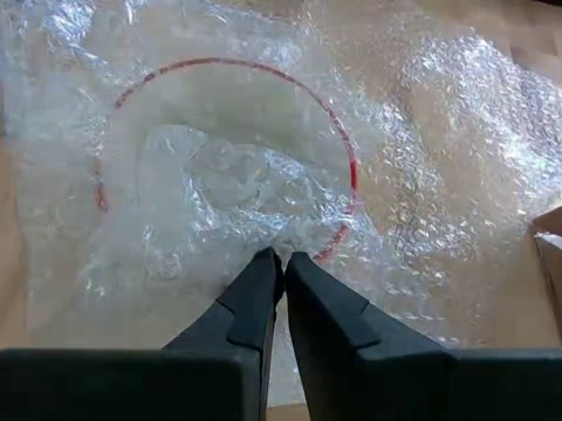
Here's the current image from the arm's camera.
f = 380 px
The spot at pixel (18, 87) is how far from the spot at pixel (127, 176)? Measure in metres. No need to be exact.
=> 0.07 m
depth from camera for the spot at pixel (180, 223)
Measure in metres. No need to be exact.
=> 0.15 m
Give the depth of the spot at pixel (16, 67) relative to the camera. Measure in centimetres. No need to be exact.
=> 16 cm
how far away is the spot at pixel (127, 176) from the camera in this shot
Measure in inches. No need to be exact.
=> 6 in
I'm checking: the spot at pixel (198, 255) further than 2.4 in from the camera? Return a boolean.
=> True
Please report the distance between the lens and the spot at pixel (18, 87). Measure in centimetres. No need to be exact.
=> 16 cm
